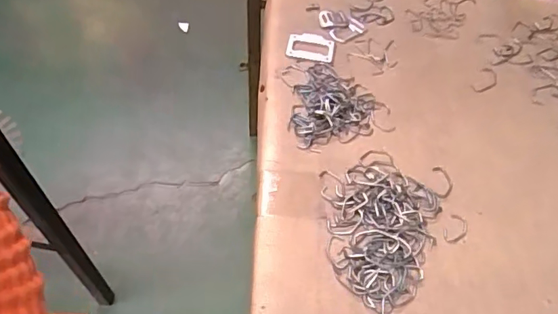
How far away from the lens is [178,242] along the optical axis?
1.26m

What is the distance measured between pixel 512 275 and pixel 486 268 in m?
0.02

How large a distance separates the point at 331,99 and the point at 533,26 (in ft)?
0.94

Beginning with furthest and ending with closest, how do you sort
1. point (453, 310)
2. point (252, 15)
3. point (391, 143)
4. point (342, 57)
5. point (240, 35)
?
point (240, 35)
point (252, 15)
point (342, 57)
point (391, 143)
point (453, 310)

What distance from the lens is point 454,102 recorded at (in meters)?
0.50

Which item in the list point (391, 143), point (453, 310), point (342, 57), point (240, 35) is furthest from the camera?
point (240, 35)

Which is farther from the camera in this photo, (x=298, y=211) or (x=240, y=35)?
(x=240, y=35)

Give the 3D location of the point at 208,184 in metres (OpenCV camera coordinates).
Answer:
(-0.196, 0.077, 1.377)

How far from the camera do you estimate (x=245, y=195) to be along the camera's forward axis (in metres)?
1.33

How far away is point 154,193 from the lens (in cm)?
136.5

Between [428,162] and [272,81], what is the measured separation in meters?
0.17

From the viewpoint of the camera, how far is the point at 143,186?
4.508 feet

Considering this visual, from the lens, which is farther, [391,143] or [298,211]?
[391,143]

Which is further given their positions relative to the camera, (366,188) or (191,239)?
(191,239)

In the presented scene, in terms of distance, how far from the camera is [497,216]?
16.85 inches

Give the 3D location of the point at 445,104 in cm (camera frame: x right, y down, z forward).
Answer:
(17.1, -5.3, 50.0)

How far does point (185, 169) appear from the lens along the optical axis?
142.1 cm

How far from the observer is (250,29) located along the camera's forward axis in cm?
124.7

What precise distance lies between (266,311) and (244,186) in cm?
98.4

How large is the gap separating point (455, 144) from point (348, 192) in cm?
12.6

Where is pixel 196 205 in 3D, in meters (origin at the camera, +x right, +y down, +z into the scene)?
(-0.226, 0.132, 1.336)

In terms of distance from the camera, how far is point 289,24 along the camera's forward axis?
22.13 inches

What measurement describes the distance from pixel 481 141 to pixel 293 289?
242mm
